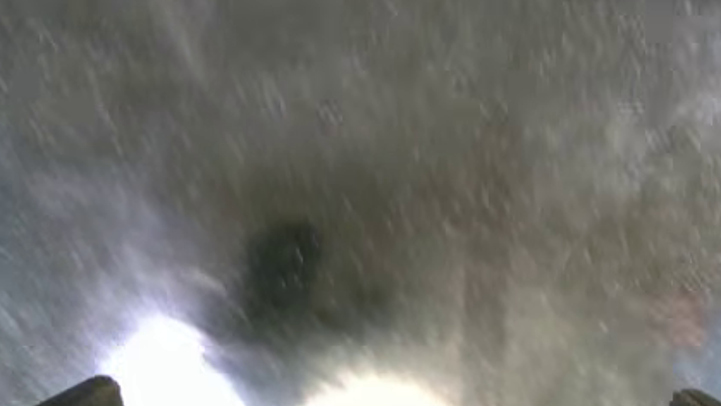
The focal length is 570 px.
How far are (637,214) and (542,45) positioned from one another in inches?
3.35

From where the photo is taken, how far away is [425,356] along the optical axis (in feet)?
0.732

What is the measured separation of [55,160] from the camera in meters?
0.213

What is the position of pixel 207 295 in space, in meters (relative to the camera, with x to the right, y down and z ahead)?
(-0.057, 0.035, 0.215)

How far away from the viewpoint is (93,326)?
0.209 metres

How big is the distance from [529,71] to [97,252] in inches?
7.36

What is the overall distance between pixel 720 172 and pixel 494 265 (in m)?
0.118

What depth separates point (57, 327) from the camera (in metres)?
0.207

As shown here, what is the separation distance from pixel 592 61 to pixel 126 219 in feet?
0.668

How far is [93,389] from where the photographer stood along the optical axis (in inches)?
3.57

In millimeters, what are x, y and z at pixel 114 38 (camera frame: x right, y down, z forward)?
(-92, -62, 220)

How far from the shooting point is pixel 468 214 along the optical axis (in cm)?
23.1

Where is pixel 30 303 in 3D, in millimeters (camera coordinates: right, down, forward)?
(-118, 36, 207)

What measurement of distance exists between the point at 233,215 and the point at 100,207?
0.047 metres

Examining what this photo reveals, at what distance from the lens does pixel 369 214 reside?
0.226m

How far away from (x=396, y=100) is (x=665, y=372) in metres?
0.166

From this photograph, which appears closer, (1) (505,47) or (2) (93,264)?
(2) (93,264)

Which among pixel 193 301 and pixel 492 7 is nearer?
pixel 193 301

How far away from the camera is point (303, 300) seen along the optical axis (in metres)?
0.219

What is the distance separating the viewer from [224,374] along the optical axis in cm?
21.3
